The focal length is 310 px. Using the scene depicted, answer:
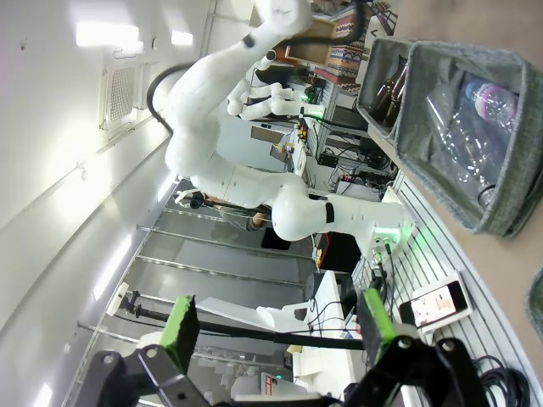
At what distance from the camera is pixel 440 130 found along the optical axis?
494mm

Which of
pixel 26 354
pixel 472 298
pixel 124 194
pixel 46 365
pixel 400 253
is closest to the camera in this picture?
pixel 472 298

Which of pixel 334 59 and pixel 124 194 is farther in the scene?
pixel 124 194

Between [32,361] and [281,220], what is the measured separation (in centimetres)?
253.5

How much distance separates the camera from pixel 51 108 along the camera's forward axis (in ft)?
5.464

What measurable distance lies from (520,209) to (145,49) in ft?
11.400

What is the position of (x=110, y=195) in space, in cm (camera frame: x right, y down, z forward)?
(-176.9, -15.0, 303.9)

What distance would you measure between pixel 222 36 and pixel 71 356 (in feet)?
18.182

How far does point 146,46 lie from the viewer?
278.1 cm

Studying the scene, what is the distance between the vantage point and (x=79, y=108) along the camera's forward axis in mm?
2004

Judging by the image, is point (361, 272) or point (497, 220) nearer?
point (497, 220)

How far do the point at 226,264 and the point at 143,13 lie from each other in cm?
312.8

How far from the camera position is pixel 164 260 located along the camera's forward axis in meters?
3.565

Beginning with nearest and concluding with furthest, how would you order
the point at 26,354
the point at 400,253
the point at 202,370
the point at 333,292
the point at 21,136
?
the point at 400,253 < the point at 333,292 < the point at 21,136 < the point at 26,354 < the point at 202,370

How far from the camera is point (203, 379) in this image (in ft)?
8.651

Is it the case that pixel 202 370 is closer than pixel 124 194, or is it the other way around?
pixel 202 370

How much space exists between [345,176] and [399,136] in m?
1.860

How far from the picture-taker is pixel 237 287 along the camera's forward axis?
3.587 meters

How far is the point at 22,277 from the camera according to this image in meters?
1.661

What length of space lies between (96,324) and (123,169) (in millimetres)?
1748

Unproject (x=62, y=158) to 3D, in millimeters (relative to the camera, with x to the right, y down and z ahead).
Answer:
(-1623, -396, 1957)

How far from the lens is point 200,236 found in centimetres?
405.9

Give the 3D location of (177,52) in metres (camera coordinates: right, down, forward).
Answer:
(-1.308, -2.196, 3.736)
